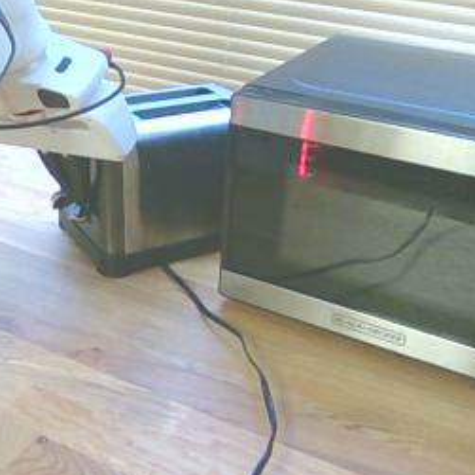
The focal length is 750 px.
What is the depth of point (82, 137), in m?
0.741
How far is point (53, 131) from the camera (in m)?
0.754
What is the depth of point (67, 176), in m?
0.825
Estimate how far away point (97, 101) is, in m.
0.703
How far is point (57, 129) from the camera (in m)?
0.749
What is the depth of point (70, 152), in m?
0.770
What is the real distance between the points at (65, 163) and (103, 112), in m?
0.120
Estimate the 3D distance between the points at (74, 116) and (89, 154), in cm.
6.2
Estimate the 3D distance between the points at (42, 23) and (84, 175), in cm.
18.9
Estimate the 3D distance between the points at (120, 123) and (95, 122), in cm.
2.9
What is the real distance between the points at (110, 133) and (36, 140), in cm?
10.8
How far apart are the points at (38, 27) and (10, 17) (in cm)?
4.1
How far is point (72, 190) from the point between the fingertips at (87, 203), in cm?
3.5
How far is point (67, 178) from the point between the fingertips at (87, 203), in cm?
5.3
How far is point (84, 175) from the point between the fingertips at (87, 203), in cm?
5.3
